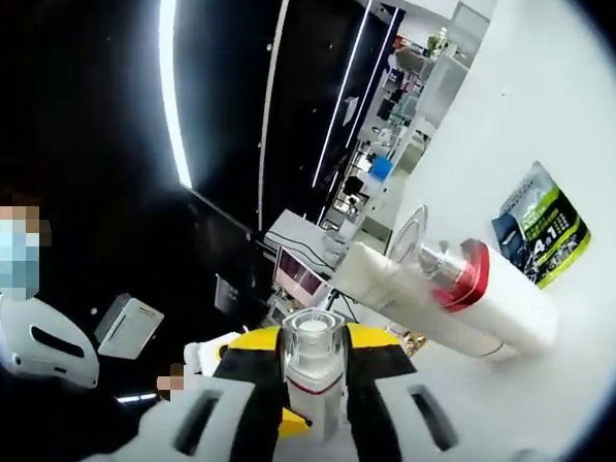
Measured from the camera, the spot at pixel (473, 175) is 35.1 centimeters away.
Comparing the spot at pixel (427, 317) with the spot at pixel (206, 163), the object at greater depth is the spot at pixel (206, 163).
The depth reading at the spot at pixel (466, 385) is 13.2 centimeters.
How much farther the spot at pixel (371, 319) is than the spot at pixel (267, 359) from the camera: 48.1 centimeters.
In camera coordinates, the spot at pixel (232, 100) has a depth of 208.6 centimeters.
